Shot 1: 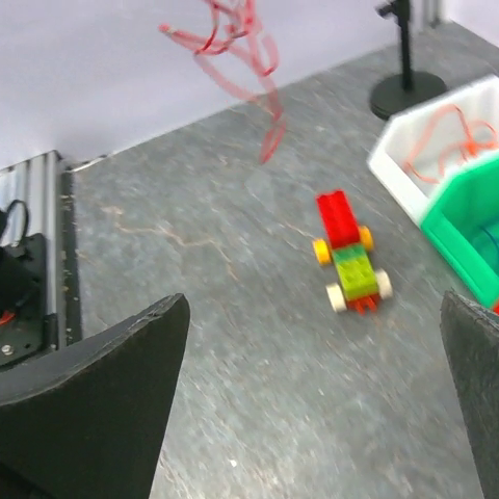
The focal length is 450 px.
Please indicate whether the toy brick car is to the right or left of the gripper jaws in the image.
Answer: right
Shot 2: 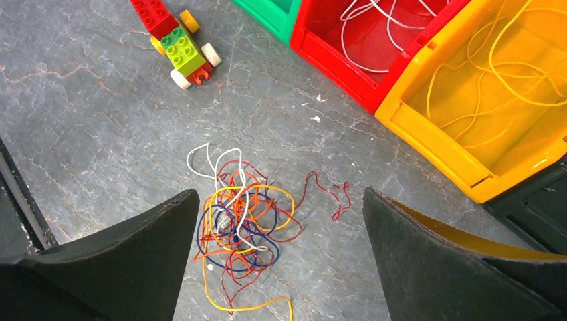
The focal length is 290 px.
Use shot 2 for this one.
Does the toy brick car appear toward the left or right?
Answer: left
